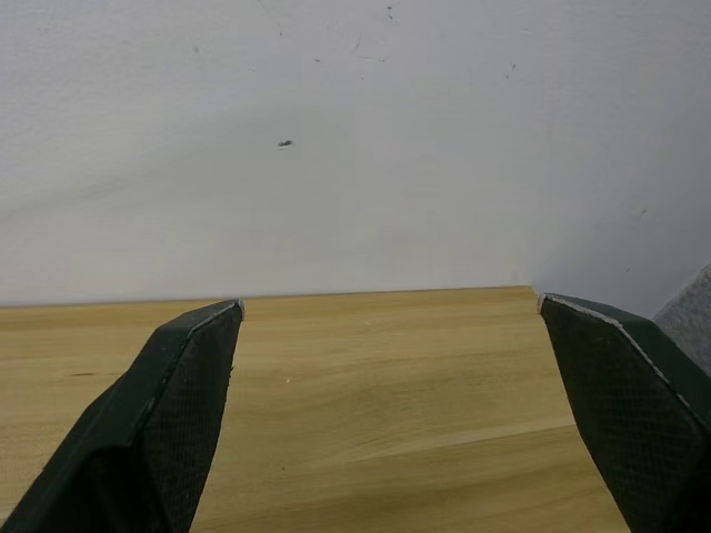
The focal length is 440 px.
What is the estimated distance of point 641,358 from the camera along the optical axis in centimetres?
6.7

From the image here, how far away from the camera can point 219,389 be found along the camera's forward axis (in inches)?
3.47

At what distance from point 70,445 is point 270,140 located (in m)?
0.265

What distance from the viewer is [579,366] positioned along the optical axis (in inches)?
3.30

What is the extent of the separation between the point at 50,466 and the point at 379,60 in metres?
0.283

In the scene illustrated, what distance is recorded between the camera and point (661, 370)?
0.064 metres

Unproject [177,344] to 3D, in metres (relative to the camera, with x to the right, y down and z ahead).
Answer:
(-0.029, 0.012, 0.070)

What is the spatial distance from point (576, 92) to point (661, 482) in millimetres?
342

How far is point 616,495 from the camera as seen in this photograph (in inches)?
2.82

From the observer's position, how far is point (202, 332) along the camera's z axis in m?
0.077

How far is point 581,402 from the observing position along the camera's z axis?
83 millimetres

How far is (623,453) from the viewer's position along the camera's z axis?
0.233 ft

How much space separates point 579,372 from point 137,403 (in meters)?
0.078

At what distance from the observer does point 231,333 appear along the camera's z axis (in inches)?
3.88

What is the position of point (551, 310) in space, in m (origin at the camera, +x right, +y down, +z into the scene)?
(0.043, 0.008, 0.095)

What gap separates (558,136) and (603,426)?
336 millimetres

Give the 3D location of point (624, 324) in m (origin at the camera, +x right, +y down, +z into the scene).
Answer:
(0.046, 0.009, 0.073)
